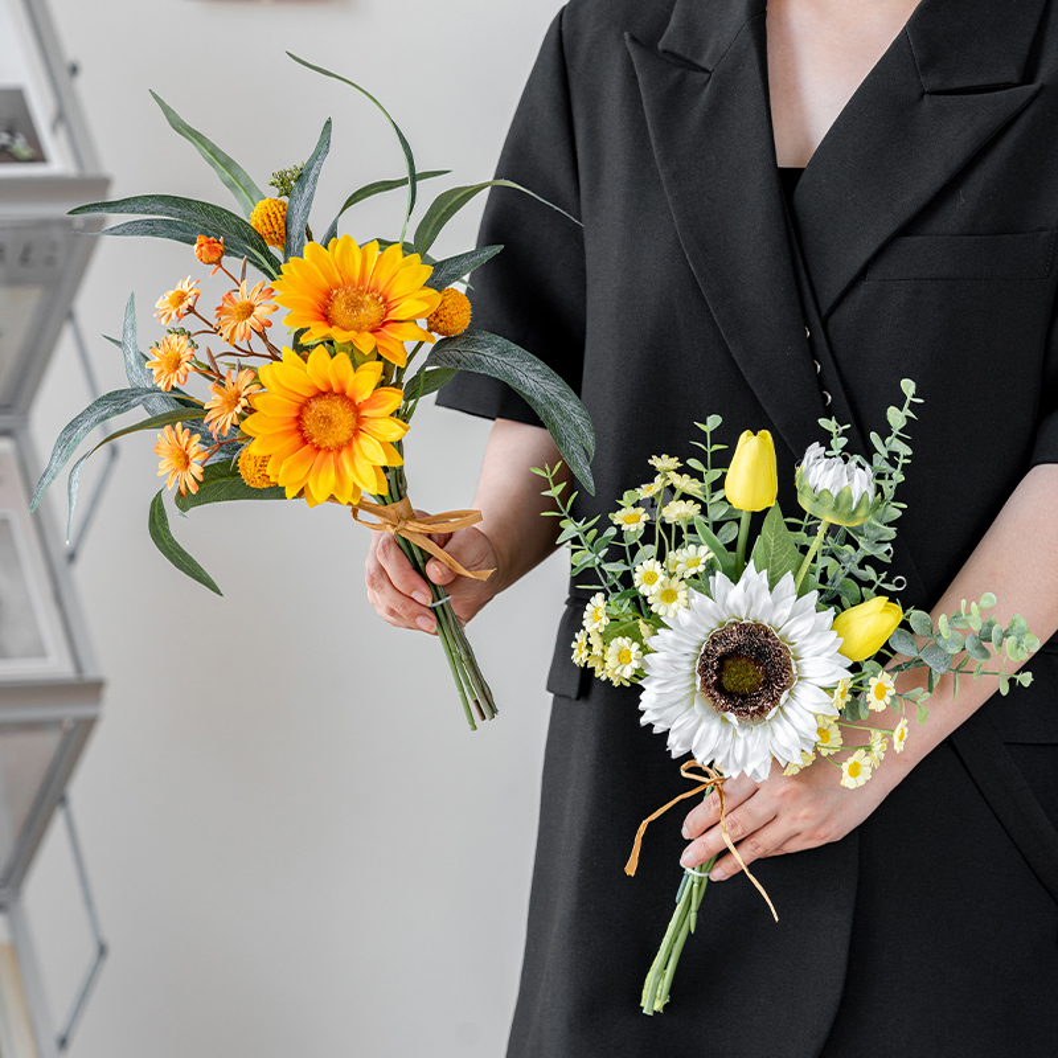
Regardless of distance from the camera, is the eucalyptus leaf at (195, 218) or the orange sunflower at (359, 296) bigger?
The eucalyptus leaf.
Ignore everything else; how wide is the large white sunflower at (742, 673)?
12.7 cm.
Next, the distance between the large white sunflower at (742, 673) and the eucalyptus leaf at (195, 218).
46.5 cm.
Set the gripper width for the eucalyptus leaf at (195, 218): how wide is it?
2.8 cm.
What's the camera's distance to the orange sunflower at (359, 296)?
101.8 cm.
